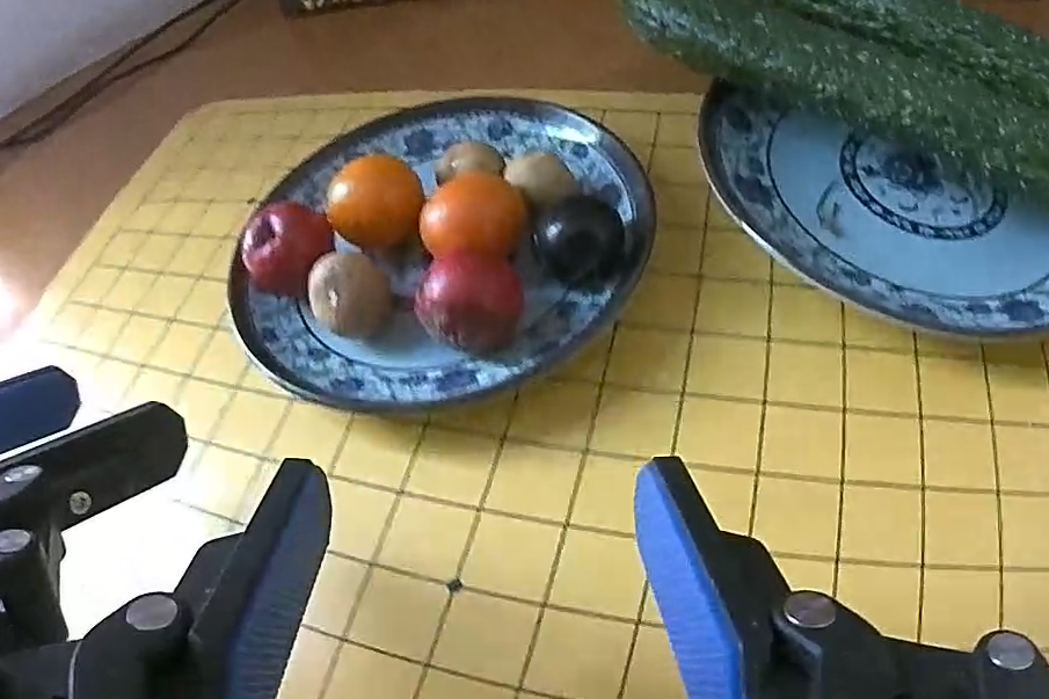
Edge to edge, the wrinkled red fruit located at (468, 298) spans 0.029 meters.
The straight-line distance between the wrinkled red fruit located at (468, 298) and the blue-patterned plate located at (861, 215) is 0.137 meters.
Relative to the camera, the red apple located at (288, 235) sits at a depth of 0.223 meters.
